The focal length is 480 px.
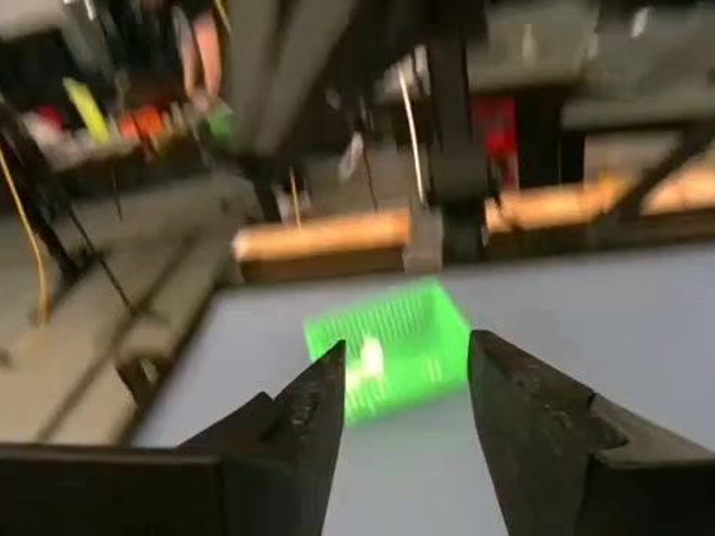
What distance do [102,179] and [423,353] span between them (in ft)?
12.455

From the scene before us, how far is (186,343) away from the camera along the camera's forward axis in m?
0.624

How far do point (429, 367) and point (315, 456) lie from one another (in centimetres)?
39.5

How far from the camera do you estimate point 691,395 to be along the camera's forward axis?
0.402 meters

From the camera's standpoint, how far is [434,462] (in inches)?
16.04

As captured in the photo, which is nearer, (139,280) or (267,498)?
(267,498)

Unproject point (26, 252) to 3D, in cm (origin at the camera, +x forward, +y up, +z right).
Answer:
(327.7, 10.7, -229.0)

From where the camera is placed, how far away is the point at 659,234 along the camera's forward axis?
1.857ft

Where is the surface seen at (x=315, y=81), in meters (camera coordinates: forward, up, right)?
(0.098, 0.038, -0.009)

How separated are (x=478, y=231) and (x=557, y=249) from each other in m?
0.097

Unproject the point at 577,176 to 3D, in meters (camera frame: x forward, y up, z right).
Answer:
(0.868, 0.164, 0.394)

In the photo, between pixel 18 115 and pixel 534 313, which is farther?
pixel 18 115

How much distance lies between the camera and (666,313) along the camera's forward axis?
0.480 meters

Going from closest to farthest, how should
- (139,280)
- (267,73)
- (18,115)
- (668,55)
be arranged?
(267,73), (668,55), (18,115), (139,280)

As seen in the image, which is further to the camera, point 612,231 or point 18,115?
point 18,115

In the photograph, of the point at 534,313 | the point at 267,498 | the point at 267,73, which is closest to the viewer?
the point at 267,498

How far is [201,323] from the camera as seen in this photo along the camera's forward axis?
2.158ft

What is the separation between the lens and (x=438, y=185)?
55.3 centimetres

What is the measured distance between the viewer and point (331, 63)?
10.0 centimetres

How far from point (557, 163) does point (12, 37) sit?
3.278 m

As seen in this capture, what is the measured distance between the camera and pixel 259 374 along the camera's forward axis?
1.801 ft

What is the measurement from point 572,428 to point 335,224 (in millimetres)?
720

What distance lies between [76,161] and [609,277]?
2.065 meters
